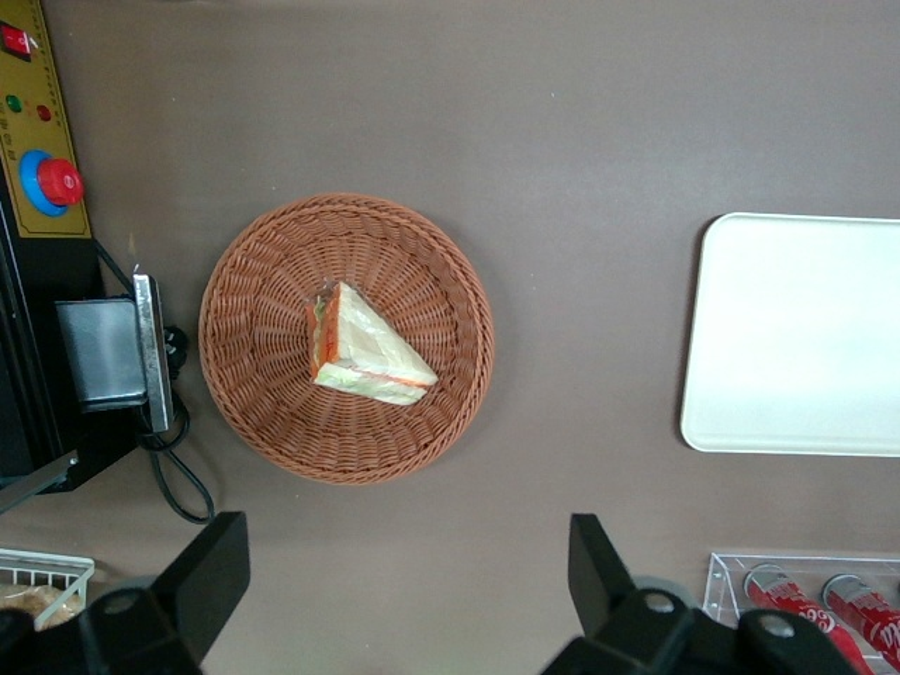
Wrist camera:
Lining up the fingers on the basket at pixel (367, 242) means moving them 2.9 inches to the left and 3.5 inches up.
For the fingers to line up with the sandwich, the hand should shift 2.7 inches to the left.
For the fingertips to be even with the basket at pixel (367, 242), the arm must advance 16.3 inches.
Looking through the camera, the sandwich is about 18.8 inches away.
